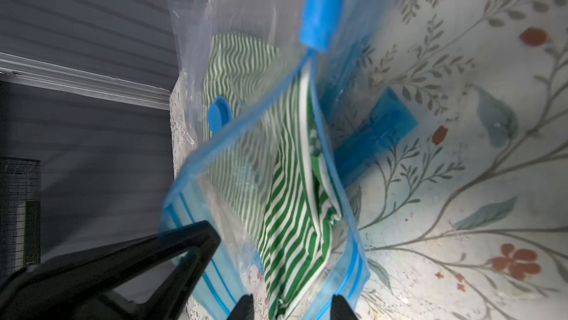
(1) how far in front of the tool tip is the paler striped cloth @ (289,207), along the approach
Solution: ~8.5 cm
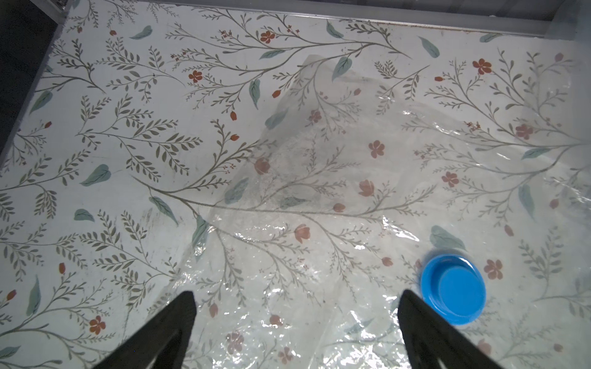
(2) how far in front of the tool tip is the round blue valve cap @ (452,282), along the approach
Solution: ~5.3 cm
